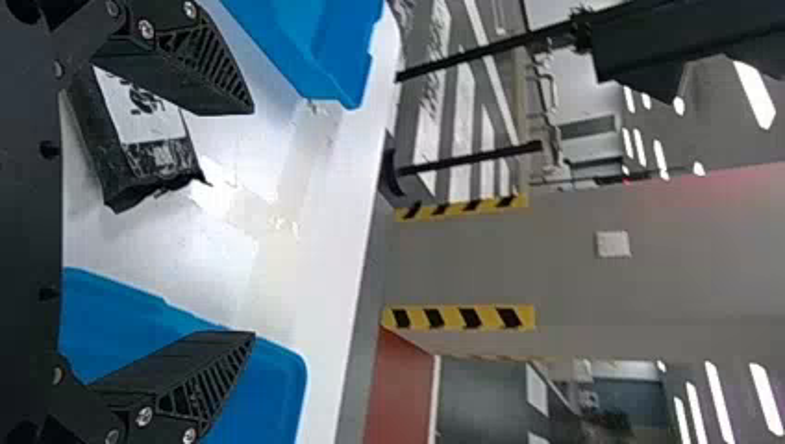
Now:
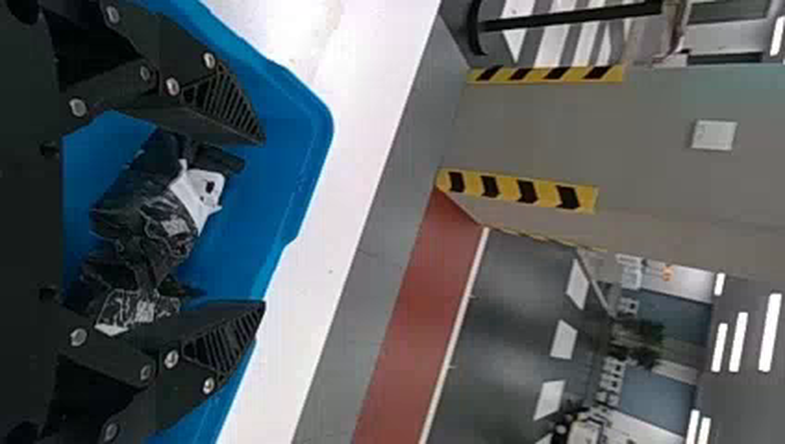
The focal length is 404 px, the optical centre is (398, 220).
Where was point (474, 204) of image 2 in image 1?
[422, 337]
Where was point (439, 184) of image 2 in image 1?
[385, 324]
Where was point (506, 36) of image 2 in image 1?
[421, 177]
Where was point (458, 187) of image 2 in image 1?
[404, 324]
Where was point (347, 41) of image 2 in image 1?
[302, 268]
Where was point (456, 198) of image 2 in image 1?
[403, 334]
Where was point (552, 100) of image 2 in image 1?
[473, 230]
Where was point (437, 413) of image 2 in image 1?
out of view
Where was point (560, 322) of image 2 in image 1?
[529, 436]
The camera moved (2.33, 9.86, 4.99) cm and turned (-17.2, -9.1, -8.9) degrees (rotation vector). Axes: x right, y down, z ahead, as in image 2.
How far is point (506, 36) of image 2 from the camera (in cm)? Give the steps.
In image 1: (421, 177)
Lens distortion: small
Corrected for the turn = (421, 177) rotated by (17.2, 9.1, 8.9) degrees = (509, 54)
Parallax in y = 54 - 36 = 18 px
Pixels from centre = 54 - 220 = -166 px
Depth = (focal length * move down - pixels from centre * move ahead) / parallax = (404 * 9.86 - (-166) * 4.99) / 18 = (3983.44 - (-828.34)) / 18 = 4811.78 / 18 = 267.3 cm
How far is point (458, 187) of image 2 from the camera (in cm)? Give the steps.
In image 1: (404, 324)
Lens distortion: small
Corrected for the turn = (404, 324) rotated by (17.2, 9.1, 8.9) degrees = (461, 206)
Parallax in y = 206 - 187 = 19 px
Pixels from centre = 206 - 220 = -14 px
Depth = (focal length * move down - pixels from centre * move ahead) / parallax = (404 * 9.86 - (-14) * 4.99) / 19 = (3983.44 - (-69.86)) / 19 = 4053.3 / 19 = 213.3 cm
